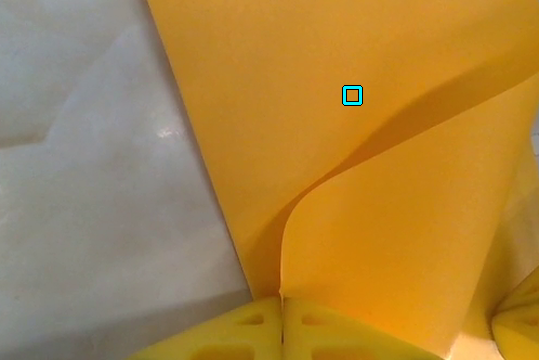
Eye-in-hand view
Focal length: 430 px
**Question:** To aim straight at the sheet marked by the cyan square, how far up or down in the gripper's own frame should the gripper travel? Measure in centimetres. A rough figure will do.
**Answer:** 4 cm up

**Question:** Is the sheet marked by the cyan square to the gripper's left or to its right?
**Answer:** right

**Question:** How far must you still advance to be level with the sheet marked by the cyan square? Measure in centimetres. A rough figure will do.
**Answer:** 3 cm

